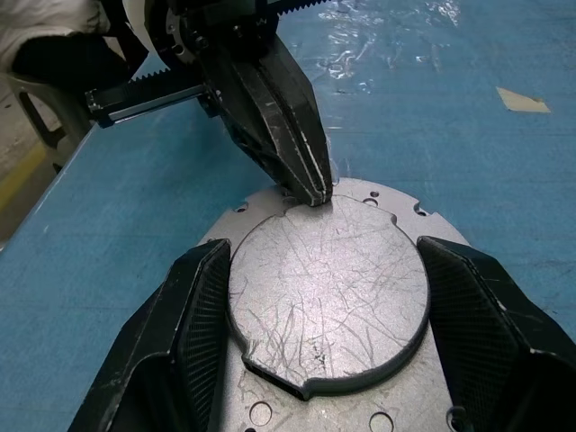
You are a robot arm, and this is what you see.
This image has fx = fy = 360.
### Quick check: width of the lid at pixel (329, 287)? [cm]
5.0 cm

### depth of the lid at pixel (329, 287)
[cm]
9.0 cm

